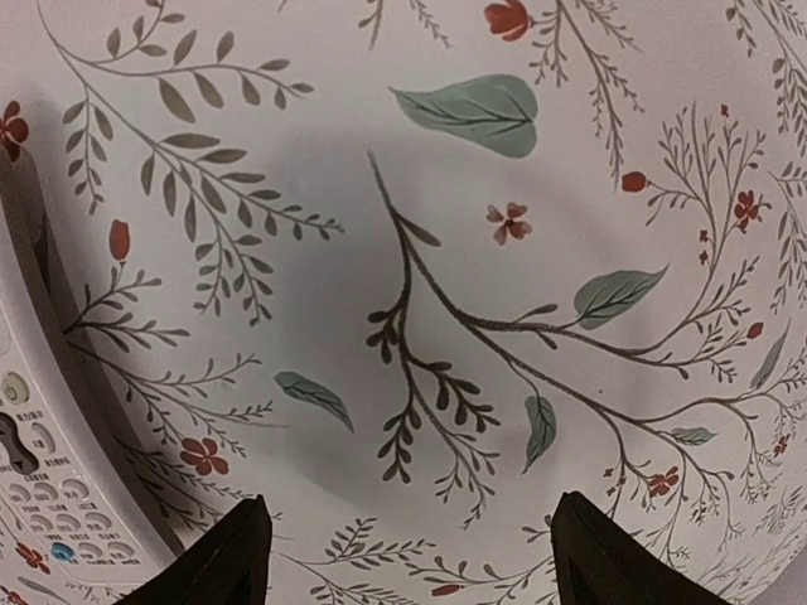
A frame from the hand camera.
To line the gripper up with the remote control, it needs to move 8 cm left.
